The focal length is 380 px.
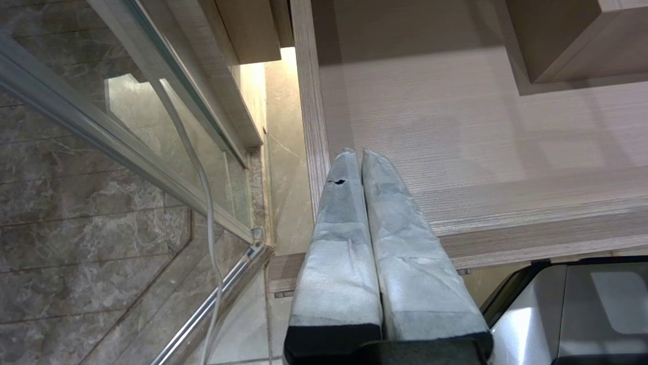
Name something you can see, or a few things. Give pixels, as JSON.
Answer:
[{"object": "glass partition", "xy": [59, 112]}, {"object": "thin white cord", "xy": [209, 207]}]

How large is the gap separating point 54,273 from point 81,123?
0.533 meters

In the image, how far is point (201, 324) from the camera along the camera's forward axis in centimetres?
57.1

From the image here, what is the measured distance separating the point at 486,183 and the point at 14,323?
0.717 metres

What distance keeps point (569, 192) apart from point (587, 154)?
52 mm

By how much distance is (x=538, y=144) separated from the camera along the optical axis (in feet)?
1.357

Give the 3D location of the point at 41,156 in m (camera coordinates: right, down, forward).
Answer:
(-0.511, -0.048, 0.669)

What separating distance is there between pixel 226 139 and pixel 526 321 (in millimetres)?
426

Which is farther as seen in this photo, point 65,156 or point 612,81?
point 65,156

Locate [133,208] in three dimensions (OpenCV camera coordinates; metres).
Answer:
(-0.326, 0.045, 0.634)

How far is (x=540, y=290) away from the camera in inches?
15.17

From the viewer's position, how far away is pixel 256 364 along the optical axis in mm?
577

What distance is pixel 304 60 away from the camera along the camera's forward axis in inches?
11.82

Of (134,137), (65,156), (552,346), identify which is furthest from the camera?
(65,156)

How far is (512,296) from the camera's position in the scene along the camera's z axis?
0.389m

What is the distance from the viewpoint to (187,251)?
61.2cm

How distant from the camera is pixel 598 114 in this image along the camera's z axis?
1.388ft

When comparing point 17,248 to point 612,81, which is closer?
point 612,81
